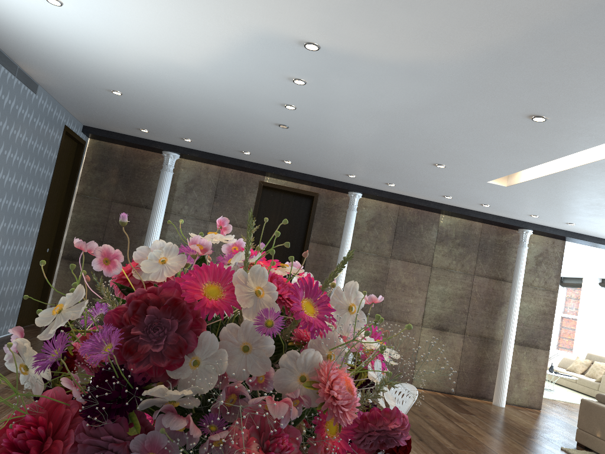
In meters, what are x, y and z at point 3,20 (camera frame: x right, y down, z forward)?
(-2.44, -1.68, 4.29)

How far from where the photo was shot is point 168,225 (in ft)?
27.0

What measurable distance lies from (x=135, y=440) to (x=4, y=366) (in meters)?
5.49

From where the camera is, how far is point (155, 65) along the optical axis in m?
4.63

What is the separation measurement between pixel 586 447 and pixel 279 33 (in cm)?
621

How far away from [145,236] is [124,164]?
117cm

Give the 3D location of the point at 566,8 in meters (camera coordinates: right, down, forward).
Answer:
(1.34, -1.11, 2.65)

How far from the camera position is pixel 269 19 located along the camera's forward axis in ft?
11.1

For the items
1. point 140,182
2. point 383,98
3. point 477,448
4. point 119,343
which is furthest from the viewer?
point 140,182

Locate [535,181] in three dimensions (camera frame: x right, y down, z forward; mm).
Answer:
(2664, -523, 5987)

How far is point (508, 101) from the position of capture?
3.94 metres

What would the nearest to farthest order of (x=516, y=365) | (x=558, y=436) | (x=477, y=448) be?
(x=477, y=448), (x=558, y=436), (x=516, y=365)

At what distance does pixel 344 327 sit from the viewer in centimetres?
67

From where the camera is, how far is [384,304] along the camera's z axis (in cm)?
857

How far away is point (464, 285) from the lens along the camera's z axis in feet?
28.8

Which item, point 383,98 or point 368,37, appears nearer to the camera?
point 368,37

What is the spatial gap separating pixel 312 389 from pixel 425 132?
185 inches

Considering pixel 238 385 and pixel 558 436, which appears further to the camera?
pixel 558 436

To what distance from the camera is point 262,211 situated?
866 cm

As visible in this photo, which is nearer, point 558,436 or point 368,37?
point 368,37

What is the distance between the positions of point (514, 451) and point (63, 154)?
272 inches

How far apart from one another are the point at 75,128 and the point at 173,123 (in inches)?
72.8

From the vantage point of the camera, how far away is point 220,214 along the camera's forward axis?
8333 millimetres
